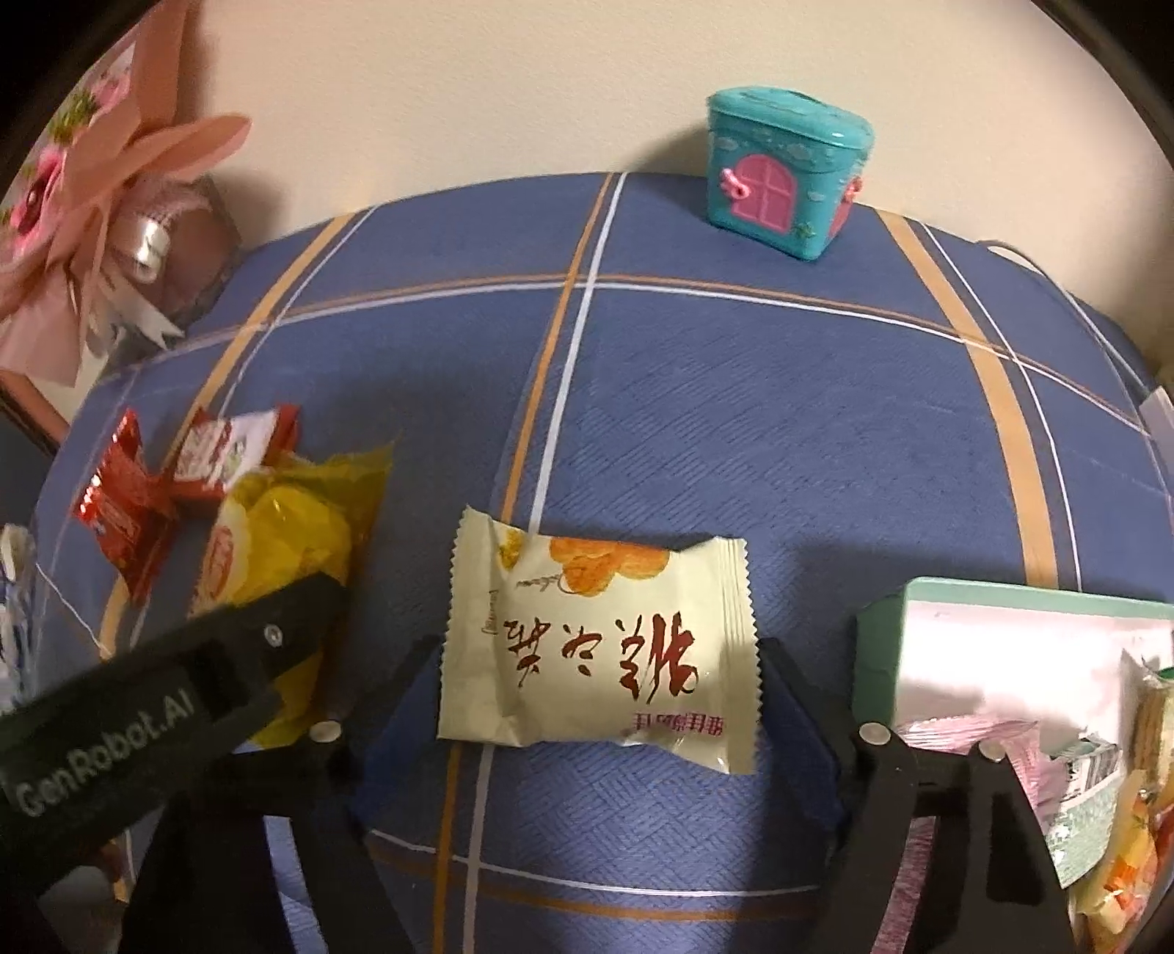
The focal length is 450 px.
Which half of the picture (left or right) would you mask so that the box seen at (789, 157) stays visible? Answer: left
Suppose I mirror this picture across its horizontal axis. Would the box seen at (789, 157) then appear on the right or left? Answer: right
